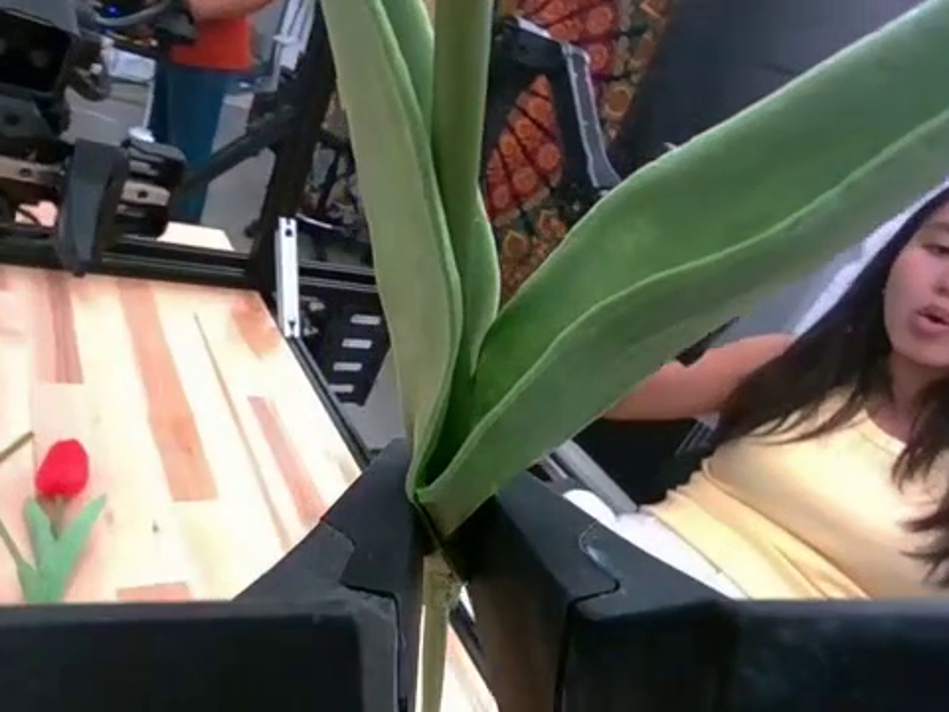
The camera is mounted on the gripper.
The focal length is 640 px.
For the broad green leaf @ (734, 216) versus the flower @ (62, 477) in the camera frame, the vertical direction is up.
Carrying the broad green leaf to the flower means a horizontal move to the left in the frame.
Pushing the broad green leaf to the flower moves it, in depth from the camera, farther
